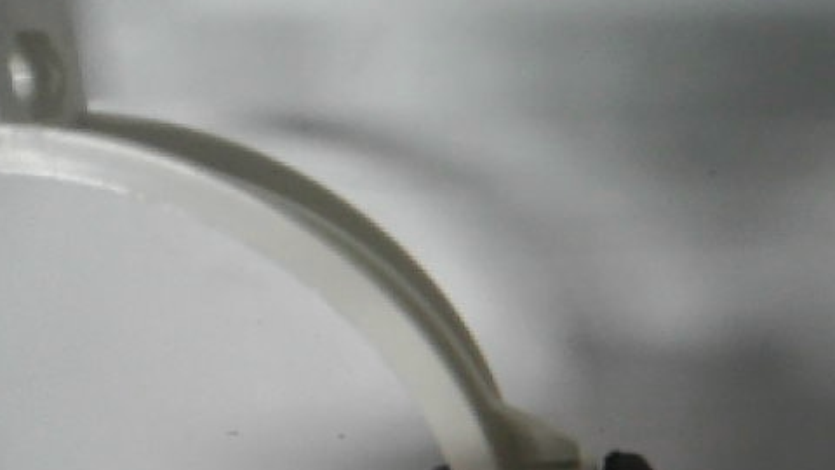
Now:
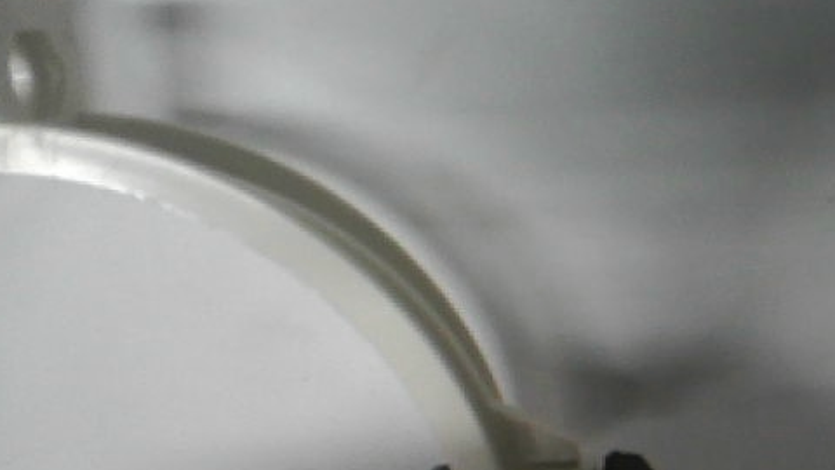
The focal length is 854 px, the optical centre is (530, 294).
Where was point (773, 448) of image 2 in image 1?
[660, 389]
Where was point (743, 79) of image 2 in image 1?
[631, 67]
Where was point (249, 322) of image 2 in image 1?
[208, 272]
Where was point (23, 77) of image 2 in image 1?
moved
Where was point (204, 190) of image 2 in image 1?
moved
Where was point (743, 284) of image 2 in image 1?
[633, 245]
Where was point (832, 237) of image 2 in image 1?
[708, 205]
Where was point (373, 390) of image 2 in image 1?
[315, 334]
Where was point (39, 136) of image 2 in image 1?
moved
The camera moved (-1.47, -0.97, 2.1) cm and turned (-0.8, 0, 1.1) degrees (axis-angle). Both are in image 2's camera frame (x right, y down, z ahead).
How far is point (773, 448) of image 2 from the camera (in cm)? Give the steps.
Match in image 1: (660, 389)
Lens distortion: small
Without the rotation = (660, 389) rotated by (0.8, 0, -1.1) degrees = (661, 374)
Parallax in x = 661 − 773 = -112 px
Pixels from centre = 661 − 530 = 131 px
Depth = (focal length × move right − pixels from centre × move ahead) / parallax = (854 × (-1.47) − 131 × 2.1) / (-112) = (-1255.38 − 275.1) / (-112) = -1530.48 / (-112) = 13.7 cm
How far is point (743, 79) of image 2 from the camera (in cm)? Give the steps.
Match in image 1: (631, 67)
Lens distortion: small
Without the rotation = (631, 67) rotated by (0.8, 0, -1.1) degrees = (627, 52)
Parallax in x = 627 − 743 = -116 px
Pixels from centre = 627 − 530 = 97 px
Depth = (focal length × move right − pixels from centre × move ahead) / parallax = (854 × (-1.47) − 97 × 2.1) / (-116) = (-1255.38 − 203.7) / (-116) = -1459.08 / (-116) = 12.6 cm
